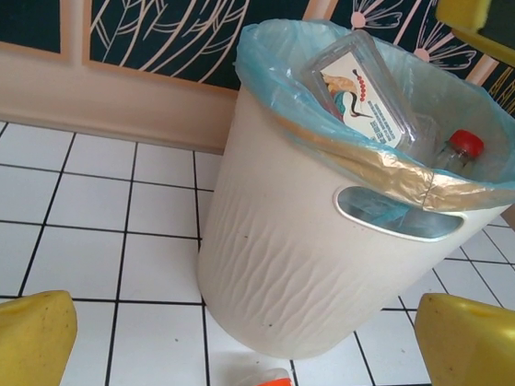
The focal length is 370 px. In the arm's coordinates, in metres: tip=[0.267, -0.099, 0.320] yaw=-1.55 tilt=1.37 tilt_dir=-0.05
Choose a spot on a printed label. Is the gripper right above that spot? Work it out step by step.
Printed label: pixel (364, 112)
Spot straight below the gripper: below the image
Gap right in the image ≈ 0.093 m
Gap up in the image ≈ 0.176 m
Image right, in the arm's axes = (cos(yaw), sin(yaw)) = (cos(-1.55), sin(-1.55)) = (0.021, -1.000)
Image up, in the arm's axes = (-sin(yaw), cos(yaw)) = (1.000, 0.021)
Move = gap right × image right + gap up × image up = 0.093 × (0.021, -1.000) + 0.176 × (1.000, 0.021) = (0.178, -0.089) m
Target = tip + move = (0.267, -0.099) + (0.178, -0.089) = (0.445, -0.188) m
Length of the move = √(0.178² + (-0.089)²) = 0.199 m
Lined up (within 0.02 m)? 0.199 ≥ 0.02, so no
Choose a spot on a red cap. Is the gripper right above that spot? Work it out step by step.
Red cap: pixel (462, 138)
Spot straight below the gripper: below the image
Gap right in the image ≈ 0.236 m
Gap up in the image ≈ 0.247 m
Image right, in the arm's axes = (cos(yaw), sin(yaw)) = (cos(-1.55), sin(-1.55)) = (0.021, -1.000)
Image up, in the arm's axes = (-sin(yaw), cos(yaw)) = (1.000, 0.021)
Move = gap right × image right + gap up × image up = 0.236 × (0.021, -1.000) + 0.247 × (1.000, 0.021) = (0.252, -0.231) m
Target = tip + move = (0.267, -0.099) + (0.252, -0.231) = (0.519, -0.330) m
Length of the move = √(0.252² + (-0.231)²) = 0.342 m
Lined up (within 0.02 m)? 0.342 ≥ 0.02, so no
